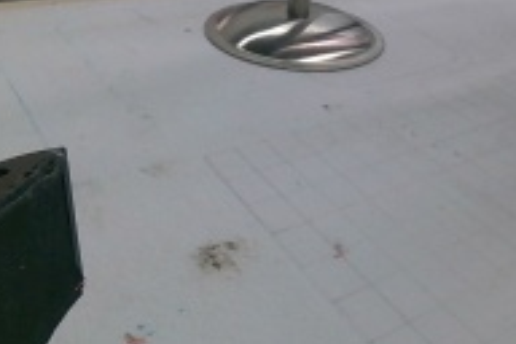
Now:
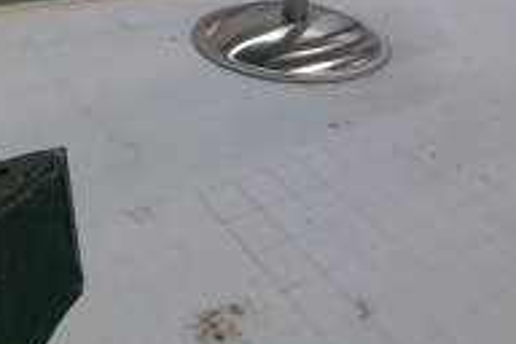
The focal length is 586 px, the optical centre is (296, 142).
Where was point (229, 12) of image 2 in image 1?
[239, 8]
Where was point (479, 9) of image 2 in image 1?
[472, 11]
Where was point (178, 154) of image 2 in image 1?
[189, 125]
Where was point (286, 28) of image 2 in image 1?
[290, 23]
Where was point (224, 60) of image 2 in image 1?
[233, 50]
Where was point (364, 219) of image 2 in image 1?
[346, 181]
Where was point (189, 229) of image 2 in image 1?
[195, 184]
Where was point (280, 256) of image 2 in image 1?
[272, 208]
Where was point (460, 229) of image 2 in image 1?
[430, 193]
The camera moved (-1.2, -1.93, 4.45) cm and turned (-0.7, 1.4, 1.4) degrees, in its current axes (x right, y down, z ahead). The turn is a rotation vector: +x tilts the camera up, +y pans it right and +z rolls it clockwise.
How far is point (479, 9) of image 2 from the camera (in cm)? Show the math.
In image 1: (472, 11)
Lens distortion: small
Corrected for the turn = (472, 11) rotated by (0.7, -1.4, -1.4) degrees = (454, 0)
Parallax in x = 454 - 479 = -25 px
Pixels from centre = 454 - 296 = 158 px
Depth = (focal length * move right - pixels from centre * move ahead) / parallax = (586 * (-1.2) - 158 * 4.45) / (-25) = (-703.2 - 703.1) / (-25) = -1406.3 / (-25) = 56.3 cm
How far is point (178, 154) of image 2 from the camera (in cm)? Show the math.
In image 1: (189, 125)
Lens distortion: small
Corrected for the turn = (189, 125) rotated by (0.7, -1.4, -1.4) degrees = (174, 121)
Parallax in y = 121 - 154 = -33 px
Pixels from centre = 121 - 142 = -21 px
Depth = (focal length * move down - pixels from centre * move ahead) / parallax = (586 * (-1.93) - (-21) * 4.45) / (-33) = (-1130.98 - (-93.45)) / (-33) = -1037.53 / (-33) = 31.4 cm
